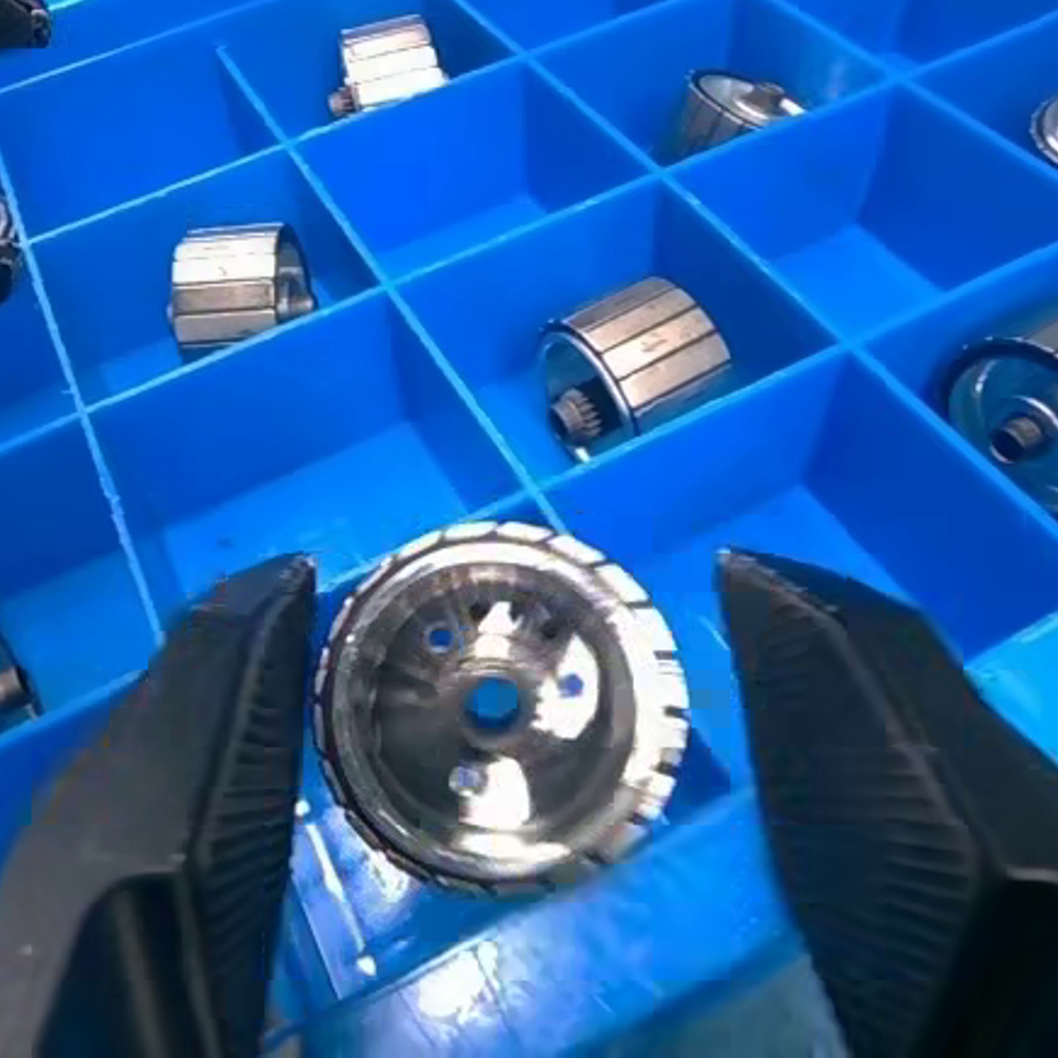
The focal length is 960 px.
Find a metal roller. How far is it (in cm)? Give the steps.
Pixel: (503, 700)
Opposite edges: (501, 525), (501, 891)
Apparent size = 891 - 525 = 366 px
True size ≈ 3.6 cm
Depth = focal length · true size / apparent size = 960 · 3.6 / 366 = 9.4 cm
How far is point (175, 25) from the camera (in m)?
0.212
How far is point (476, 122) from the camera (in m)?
0.208
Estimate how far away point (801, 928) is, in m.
0.081
